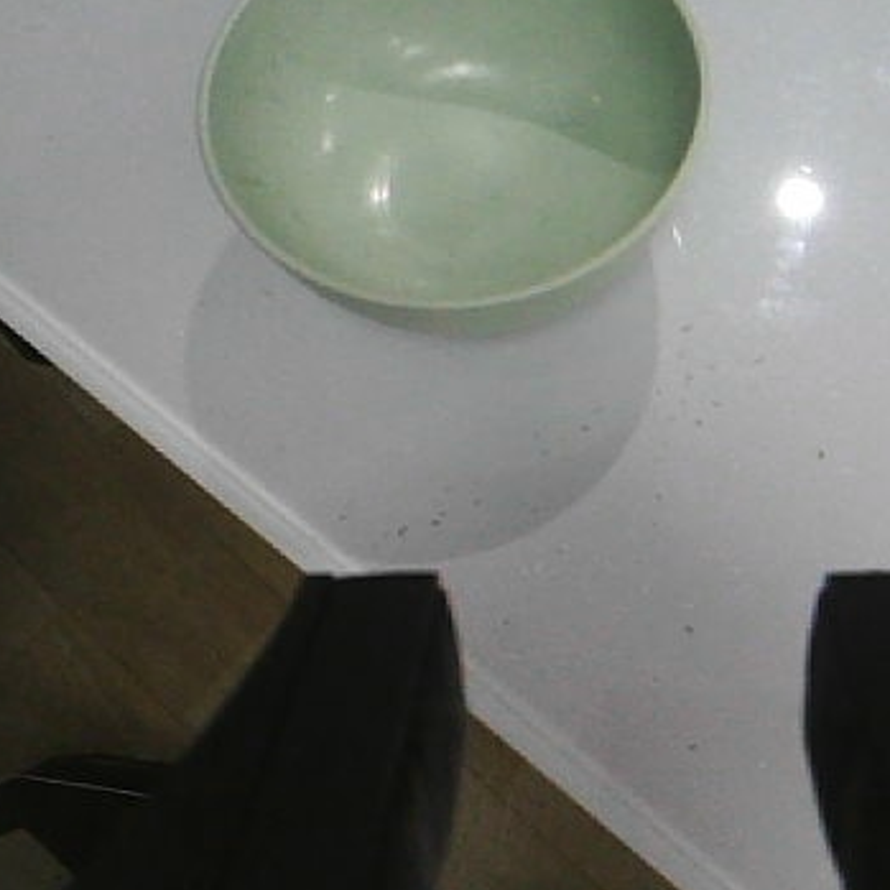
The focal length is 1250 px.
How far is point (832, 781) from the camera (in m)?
0.10
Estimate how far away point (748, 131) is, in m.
0.40
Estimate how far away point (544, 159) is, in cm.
37.3
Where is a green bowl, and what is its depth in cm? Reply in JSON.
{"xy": [450, 110], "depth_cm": 37.9}
